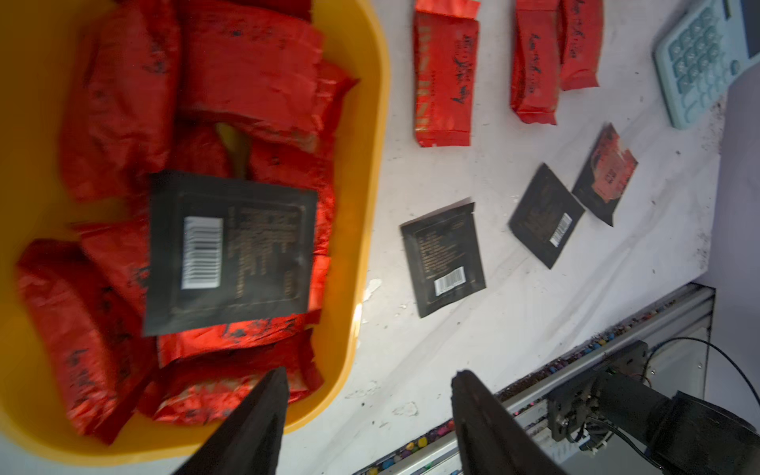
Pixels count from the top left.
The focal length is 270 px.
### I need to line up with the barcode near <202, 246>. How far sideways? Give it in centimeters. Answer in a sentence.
Laterally, the barcode near <202, 246> lies away from the gripper tips by 9.0 centimeters left.

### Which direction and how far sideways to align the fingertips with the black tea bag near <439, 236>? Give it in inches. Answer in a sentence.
The lateral move that lines the hand up with the black tea bag near <439, 236> is 2.4 inches right.

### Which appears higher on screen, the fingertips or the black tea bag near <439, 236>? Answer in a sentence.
In the image, the black tea bag near <439, 236> appears higher than the fingertips.

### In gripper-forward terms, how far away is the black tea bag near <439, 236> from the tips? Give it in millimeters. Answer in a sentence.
The along-axis distance from the fingertips to the black tea bag near <439, 236> works out to 160 millimeters.

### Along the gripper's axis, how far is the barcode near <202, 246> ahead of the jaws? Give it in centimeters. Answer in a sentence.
Counting only the direction the gripper points, the barcode near <202, 246> is ahead of the jaw tips by 6.0 centimeters.

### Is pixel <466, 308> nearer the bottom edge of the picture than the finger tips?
No.

